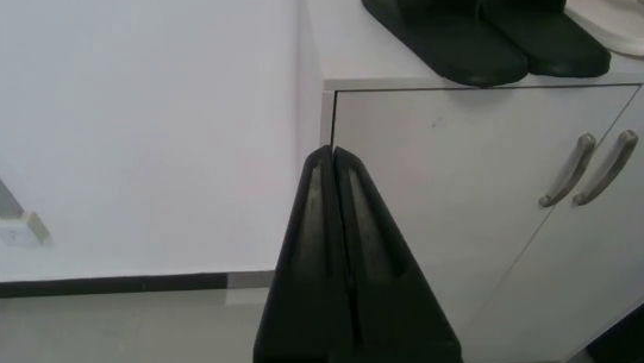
Based on this photo, what's the distance between the spot at pixel <70, 27> and the spot at pixel <158, 332>? Measure in centimetres. Roughly is fine. Spell it out.
=> fifty-two centimetres
How far is the spot at pixel <568, 82> from where the picture was taken? Measure in centimetres. Roughly is fine. Spell it out.
=> twenty-four centimetres
Of the spot at pixel <313, 48> and the spot at pixel <70, 27>, which lies nearer to the camera?
=> the spot at pixel <313, 48>
Which one's further back, the spot at pixel <620, 160> or the spot at pixel <158, 332>?
=> the spot at pixel <158, 332>
Is the spot at pixel <626, 286> or is the spot at pixel <237, 262> the farther one from the camera?
=> the spot at pixel <237, 262>
Between the spot at pixel <313, 48> and the spot at pixel <620, 160>, how far is it? Measure in centimetres. Roughly is fine. Spell it out.
=> twenty-three centimetres
